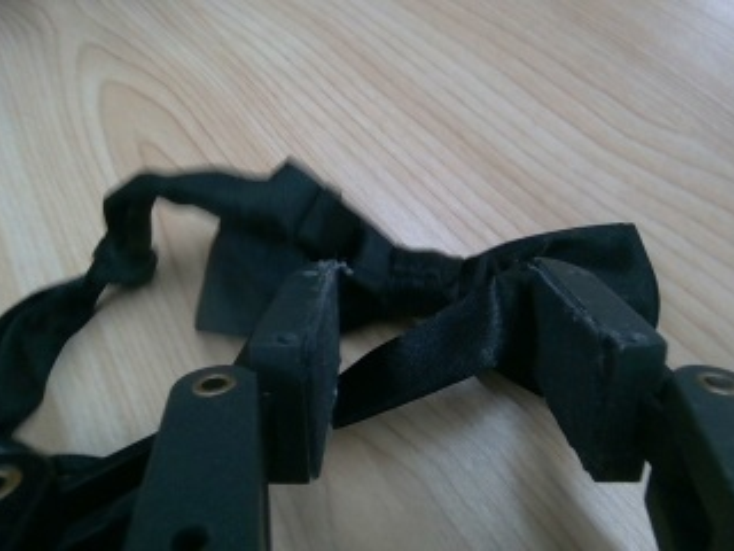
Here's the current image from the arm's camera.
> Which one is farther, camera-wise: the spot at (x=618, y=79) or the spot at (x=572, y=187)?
The spot at (x=618, y=79).
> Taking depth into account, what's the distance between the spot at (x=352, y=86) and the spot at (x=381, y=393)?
11.7 centimetres.
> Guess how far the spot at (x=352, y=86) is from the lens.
16.6 centimetres.
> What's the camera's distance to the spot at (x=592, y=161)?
13.7 centimetres.
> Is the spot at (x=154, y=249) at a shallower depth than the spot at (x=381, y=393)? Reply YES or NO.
NO.
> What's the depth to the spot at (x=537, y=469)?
9.6 centimetres.
